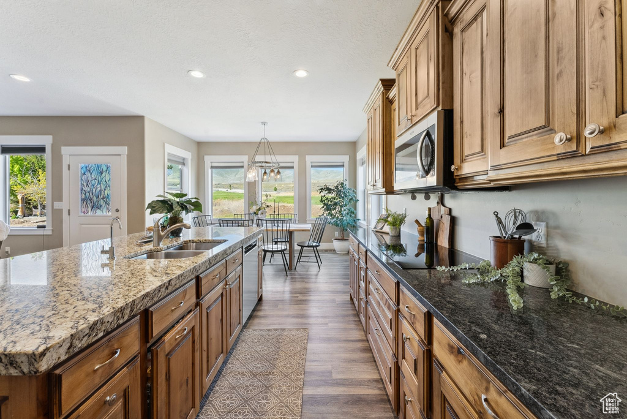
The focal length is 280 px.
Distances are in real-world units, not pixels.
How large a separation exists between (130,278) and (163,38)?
7.29ft

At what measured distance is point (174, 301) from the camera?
125 centimetres

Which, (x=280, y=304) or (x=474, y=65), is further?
(x=280, y=304)

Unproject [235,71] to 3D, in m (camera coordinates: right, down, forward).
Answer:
(-0.86, -1.51, 3.02)

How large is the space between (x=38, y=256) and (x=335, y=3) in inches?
100

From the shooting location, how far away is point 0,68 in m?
2.97

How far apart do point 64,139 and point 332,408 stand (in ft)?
18.9

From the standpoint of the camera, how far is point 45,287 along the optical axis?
1.07 metres

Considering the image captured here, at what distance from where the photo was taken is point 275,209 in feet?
21.6

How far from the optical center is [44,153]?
4.73m

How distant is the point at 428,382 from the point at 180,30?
2.93m

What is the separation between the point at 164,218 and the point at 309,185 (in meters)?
4.23

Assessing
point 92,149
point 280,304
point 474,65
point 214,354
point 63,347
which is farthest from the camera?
point 92,149

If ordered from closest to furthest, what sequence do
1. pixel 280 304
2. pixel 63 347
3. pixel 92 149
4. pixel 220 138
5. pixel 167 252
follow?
pixel 63 347, pixel 167 252, pixel 280 304, pixel 92 149, pixel 220 138

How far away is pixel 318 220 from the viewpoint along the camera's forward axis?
5.96m

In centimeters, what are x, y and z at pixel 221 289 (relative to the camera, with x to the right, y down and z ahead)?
(-63, 55, 188)

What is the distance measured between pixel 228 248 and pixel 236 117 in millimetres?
3332

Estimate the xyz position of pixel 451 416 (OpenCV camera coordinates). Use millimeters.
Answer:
(450, 676, 899)

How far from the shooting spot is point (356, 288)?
9.53 ft

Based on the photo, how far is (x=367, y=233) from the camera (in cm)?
319

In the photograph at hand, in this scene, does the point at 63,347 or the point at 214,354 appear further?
the point at 214,354

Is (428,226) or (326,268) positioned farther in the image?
(326,268)

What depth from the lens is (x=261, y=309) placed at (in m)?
3.13
